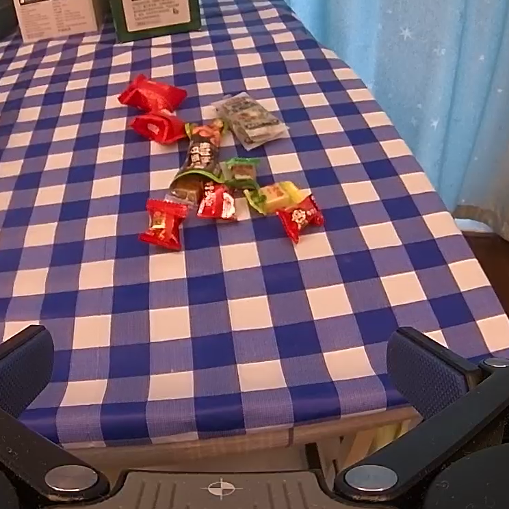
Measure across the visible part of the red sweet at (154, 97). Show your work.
Real size ≈ 6.2 cm
Opposite edges: (127, 86), (177, 106)
Apparent size = √((177 - 127)² + (106 - 86)²) = 54 px
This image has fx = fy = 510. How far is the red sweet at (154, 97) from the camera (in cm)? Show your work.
Depth = focal length × real size / apparent size = 510 × 6.2 / 54 = 58.6 cm
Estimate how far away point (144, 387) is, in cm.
30.5
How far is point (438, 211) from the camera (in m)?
0.406
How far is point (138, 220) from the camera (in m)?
0.432
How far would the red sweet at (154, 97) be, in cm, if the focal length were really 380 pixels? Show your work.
Depth = focal length × real size / apparent size = 380 × 6.2 / 54 = 43.6 cm
